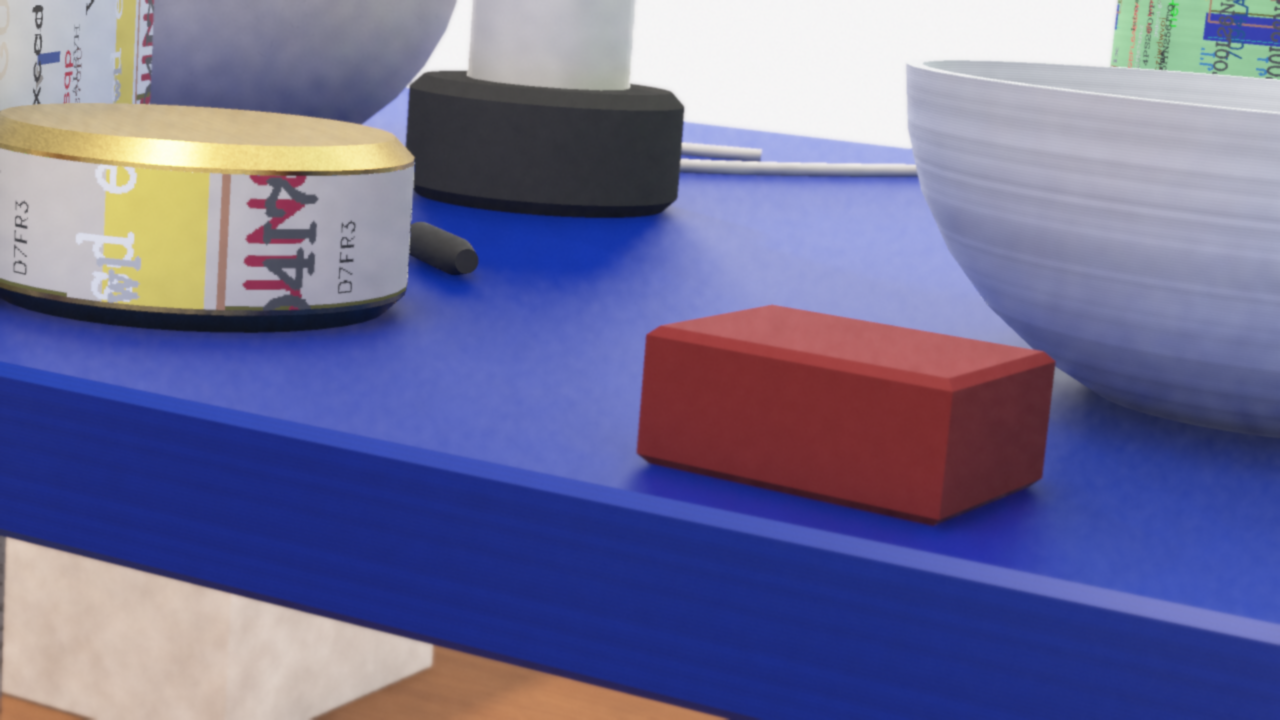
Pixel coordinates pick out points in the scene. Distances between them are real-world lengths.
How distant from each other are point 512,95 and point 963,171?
0.25 metres

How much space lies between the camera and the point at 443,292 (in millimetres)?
486

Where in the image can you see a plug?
[442, 249]

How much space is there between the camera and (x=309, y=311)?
42.3 centimetres

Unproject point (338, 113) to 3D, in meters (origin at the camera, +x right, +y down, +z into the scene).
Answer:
(-0.100, -0.082, 0.751)

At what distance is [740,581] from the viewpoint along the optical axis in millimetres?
315

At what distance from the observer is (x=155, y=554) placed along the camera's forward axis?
1.195 feet

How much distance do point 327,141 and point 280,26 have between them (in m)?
0.29

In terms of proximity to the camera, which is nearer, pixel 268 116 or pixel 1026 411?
pixel 1026 411

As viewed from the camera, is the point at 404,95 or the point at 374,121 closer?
the point at 374,121

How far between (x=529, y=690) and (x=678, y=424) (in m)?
2.10

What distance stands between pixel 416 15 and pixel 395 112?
20.0 cm

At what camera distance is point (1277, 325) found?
1.208ft

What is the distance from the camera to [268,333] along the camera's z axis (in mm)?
422

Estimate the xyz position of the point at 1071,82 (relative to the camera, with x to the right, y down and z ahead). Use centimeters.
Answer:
(9.2, -5.9, 48.3)

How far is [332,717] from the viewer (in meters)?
2.27

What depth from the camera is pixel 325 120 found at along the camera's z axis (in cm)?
47.7

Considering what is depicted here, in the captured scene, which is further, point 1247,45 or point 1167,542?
point 1247,45
